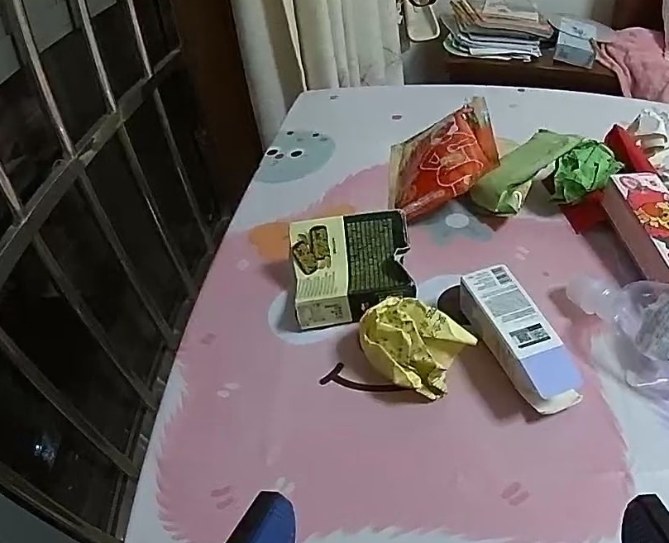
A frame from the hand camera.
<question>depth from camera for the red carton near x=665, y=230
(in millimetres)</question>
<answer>354 millimetres.</answer>
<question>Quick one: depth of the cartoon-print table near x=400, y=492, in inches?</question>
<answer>11.2 inches.</answer>
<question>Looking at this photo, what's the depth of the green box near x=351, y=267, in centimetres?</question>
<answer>40.0 centimetres.</answer>
